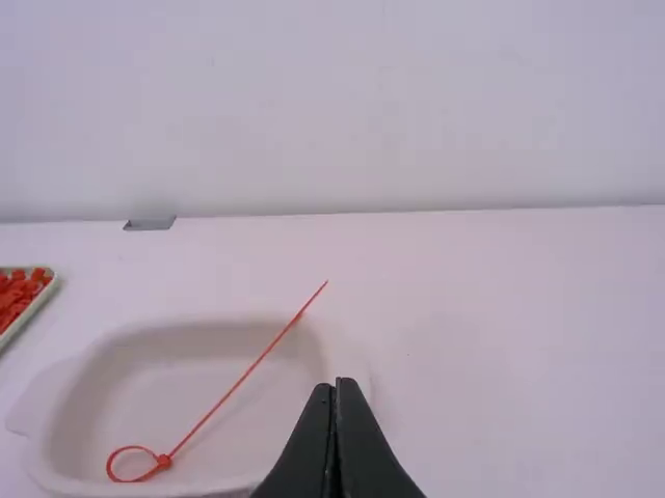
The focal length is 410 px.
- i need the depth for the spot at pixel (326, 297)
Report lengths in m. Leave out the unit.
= 0.425
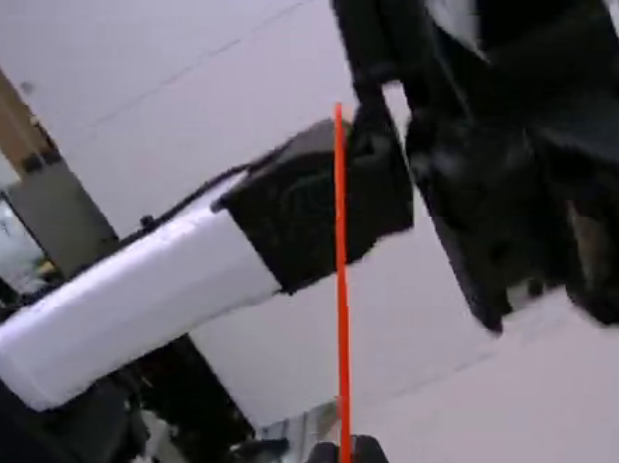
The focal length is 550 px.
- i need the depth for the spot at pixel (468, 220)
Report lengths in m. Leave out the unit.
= 0.150
